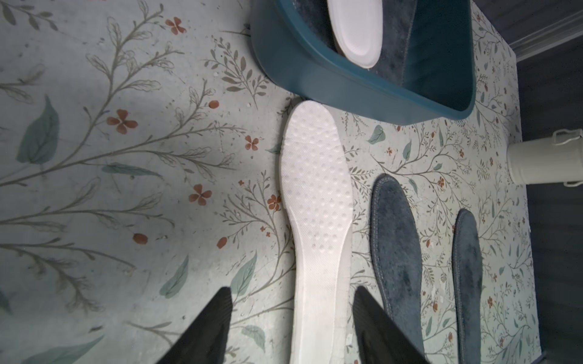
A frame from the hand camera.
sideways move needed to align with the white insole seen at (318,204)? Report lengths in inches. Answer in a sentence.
With respect to the gripper tips, the lateral displacement of the white insole is 1.0 in right.
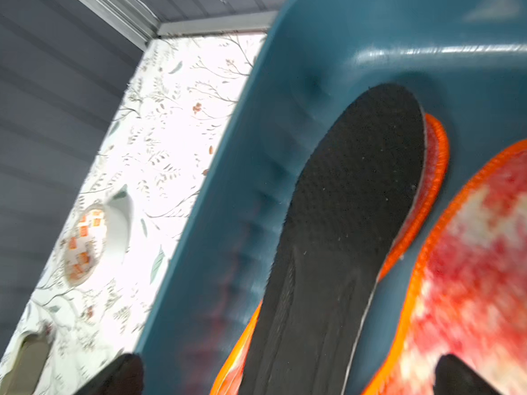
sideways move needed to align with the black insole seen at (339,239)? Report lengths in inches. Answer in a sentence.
With respect to the gripper tips, the lateral displacement of the black insole seen at (339,239) is 1.1 in right.
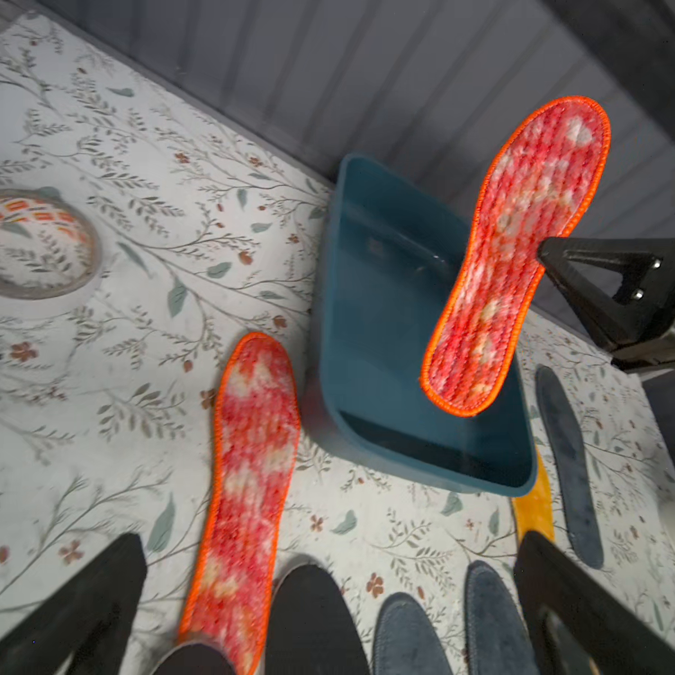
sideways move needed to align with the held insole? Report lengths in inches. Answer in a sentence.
With respect to the gripper tips, the lateral displacement of the held insole is 5.1 in right.
